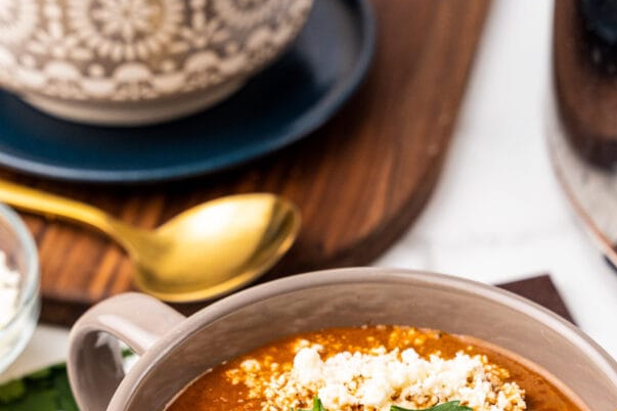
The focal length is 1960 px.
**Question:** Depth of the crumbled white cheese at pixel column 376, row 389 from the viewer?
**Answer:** About 45.5 cm

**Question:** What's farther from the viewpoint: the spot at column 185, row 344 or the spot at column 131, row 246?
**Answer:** The spot at column 131, row 246

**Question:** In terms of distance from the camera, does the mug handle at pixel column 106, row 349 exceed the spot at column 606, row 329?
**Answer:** No

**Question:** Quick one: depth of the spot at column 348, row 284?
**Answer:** About 46.5 cm

